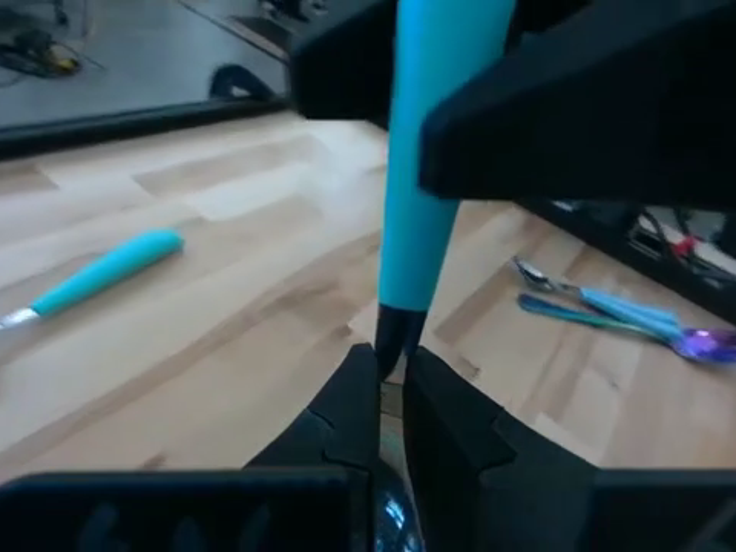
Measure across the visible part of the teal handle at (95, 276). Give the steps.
Actual span ≈ 10.1 cm
Edge pixels: (34, 309), (176, 233)
Span in the image = √((176 − 34)² + (309 − 233)²) = 161 px
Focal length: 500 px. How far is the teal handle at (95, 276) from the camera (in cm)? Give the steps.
Depth = focal length × actual span ÷ span in the image = 500 × 10.1 ÷ 161 = 31.4 cm
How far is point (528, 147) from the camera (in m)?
0.06
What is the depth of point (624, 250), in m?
0.51
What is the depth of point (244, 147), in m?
0.49
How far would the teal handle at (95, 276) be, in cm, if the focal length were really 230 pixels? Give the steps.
Depth = focal length × actual span ÷ span in the image = 230 × 10.1 ÷ 161 = 14.4 cm
